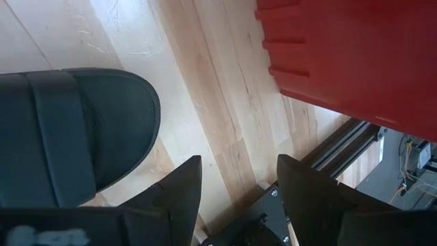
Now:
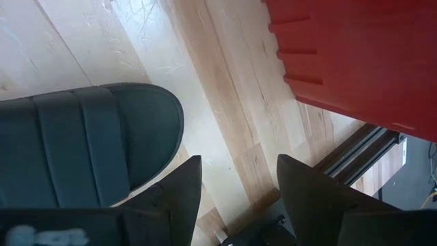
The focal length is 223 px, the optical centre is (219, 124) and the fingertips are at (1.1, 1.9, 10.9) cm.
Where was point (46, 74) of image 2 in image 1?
out of view
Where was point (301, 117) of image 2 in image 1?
[285, 113]
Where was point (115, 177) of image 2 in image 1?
[77, 174]
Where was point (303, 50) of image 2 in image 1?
[290, 40]
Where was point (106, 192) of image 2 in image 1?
[65, 191]
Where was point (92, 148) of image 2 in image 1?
[47, 141]
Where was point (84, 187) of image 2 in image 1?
[38, 186]
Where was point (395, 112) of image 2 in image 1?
[384, 108]
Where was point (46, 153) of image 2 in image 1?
out of view
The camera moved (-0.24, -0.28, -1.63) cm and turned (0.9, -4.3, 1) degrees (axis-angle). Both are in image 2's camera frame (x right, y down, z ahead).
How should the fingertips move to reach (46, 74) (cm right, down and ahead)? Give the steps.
Match in image 1: out of view, so can't triangulate
Depth by eye ≈ 16.5 cm
Right of the camera ≈ -13.0 cm
Down from the camera ≈ -3.8 cm
From the fingertips = (right, down, depth) − fingertips = (-13.0, -3.8, 16.5) − (1.1, 1.9, 10.9) = (-14.1, -5.7, 5.6) cm
Is that point where the fingertips would close? no
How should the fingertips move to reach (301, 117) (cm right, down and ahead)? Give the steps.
Match in image 1: (285, 113)
Lens distortion: small
Without the rotation = (285, 113) rotated by (-0.9, 4.3, -1) degrees = (303, 115)
Parallax in x = 303 − 301 = 2 px, too small to triangulate
Depth by eye ≈ 30.9 cm
Right of the camera = (x − centre x) × depth ÷ focal length = (301 − 219) × 30.9 ÷ 223 = 11.4 cm
Down from the camera = (y − centre y) × depth ÷ focal length = (117 − 124) × 30.9 ÷ 223 = -1.0 cm
From the fingertips = (right, down, depth) − fingertips = (11.4, -1.0, 30.9) − (1.1, 1.9, 10.9) = (10.3, -2.9, 20.0) cm
Is that point where the fingertips would close? no
